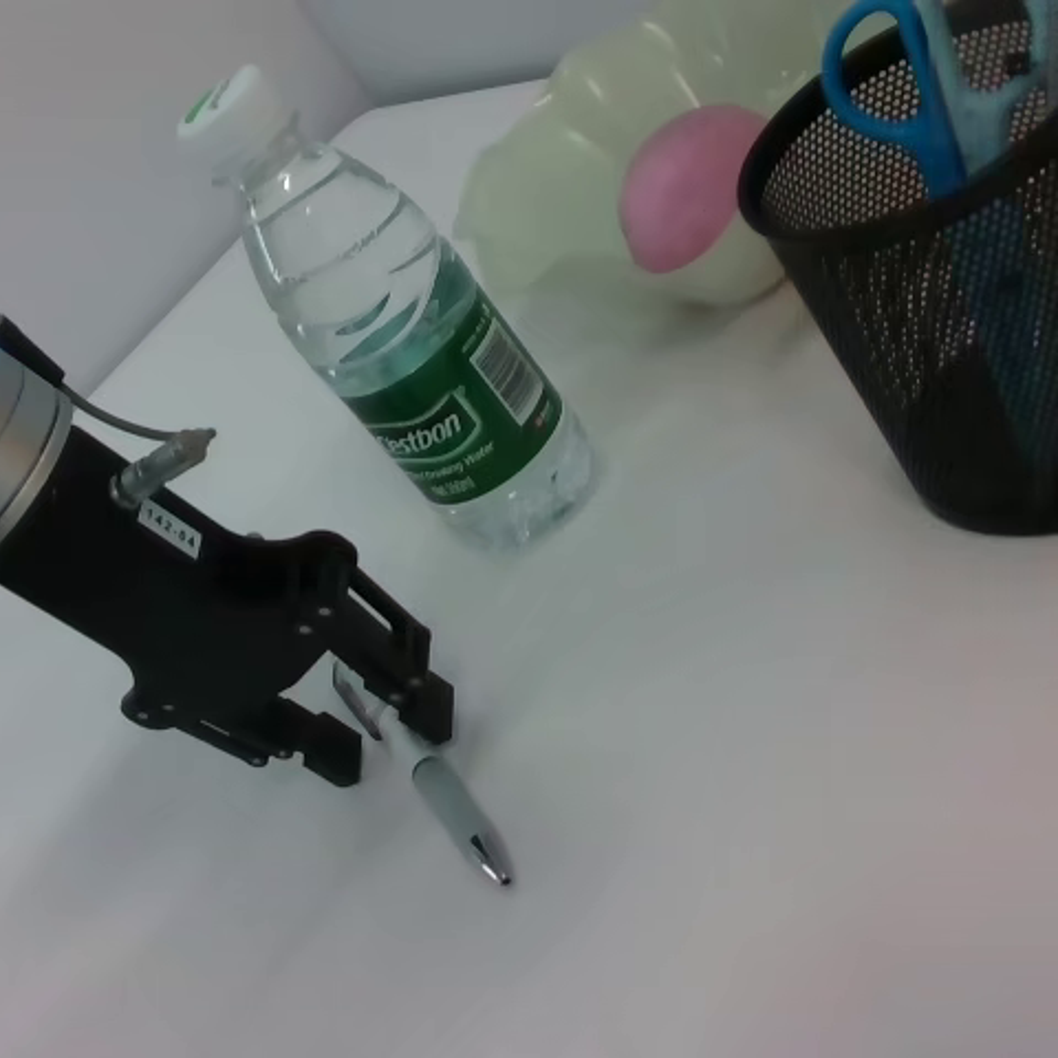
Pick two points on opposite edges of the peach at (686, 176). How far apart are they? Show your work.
Real span ≈ 5.8 cm
Edge pixels: (658, 271), (708, 107)
Span in the image = √((708 − 658)² + (271 − 107)²) = 171 px
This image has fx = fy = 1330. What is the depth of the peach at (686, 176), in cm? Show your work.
Distance = focal length × real span ÷ span in the image = 1330 × 5.8 ÷ 171 = 45.1 cm
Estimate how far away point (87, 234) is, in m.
0.868
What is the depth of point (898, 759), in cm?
31.2
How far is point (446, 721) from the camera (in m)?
0.411
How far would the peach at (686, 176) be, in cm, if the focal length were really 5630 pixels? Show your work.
Distance = focal length × real span ÷ span in the image = 5630 × 5.8 ÷ 171 = 191.0 cm
